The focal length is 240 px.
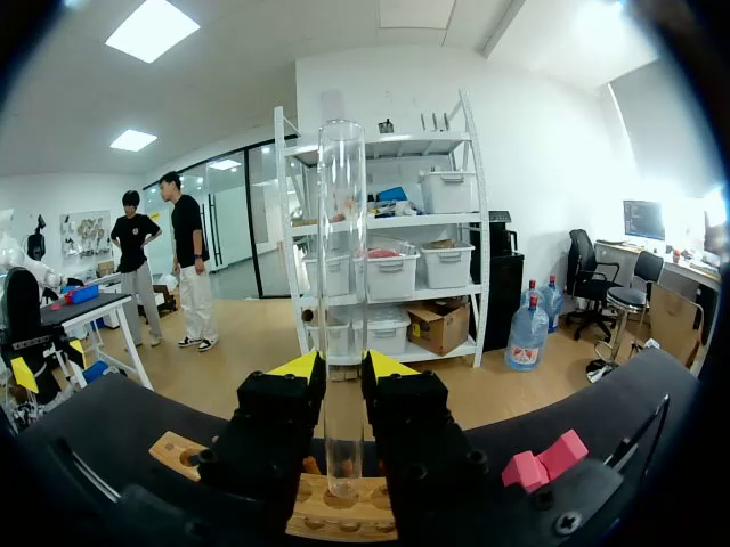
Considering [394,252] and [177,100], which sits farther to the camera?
[177,100]

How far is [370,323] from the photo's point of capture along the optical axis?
4.635 ft

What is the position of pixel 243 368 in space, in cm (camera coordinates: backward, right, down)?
(-164.0, -83.8, 81.5)

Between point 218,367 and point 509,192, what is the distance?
272.7 centimetres

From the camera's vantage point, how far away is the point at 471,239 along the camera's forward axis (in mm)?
1638

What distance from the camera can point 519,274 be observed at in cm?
136.2

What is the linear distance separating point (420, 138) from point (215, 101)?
8.277 ft

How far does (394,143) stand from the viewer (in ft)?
4.181

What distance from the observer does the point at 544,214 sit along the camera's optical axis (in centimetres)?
149.4

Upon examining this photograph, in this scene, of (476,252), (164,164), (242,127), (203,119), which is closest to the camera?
(476,252)

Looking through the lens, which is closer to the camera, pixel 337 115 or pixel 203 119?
pixel 337 115

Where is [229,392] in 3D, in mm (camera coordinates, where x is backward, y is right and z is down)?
(-1337, -825, 876)

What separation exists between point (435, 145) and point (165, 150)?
14.097ft

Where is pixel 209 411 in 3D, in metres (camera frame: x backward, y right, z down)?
(-1.118, -0.888, 0.928)

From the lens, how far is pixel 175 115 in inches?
79.58

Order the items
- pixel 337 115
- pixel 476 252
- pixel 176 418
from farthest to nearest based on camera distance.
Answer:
pixel 337 115 → pixel 476 252 → pixel 176 418

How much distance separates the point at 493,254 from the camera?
1.434m

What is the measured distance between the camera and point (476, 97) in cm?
140.3

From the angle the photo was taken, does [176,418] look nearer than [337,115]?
Yes

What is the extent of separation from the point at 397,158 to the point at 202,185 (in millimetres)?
3458

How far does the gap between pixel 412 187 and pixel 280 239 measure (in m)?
2.220

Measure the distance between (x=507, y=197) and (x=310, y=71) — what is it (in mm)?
1928

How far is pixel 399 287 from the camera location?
1.227 metres
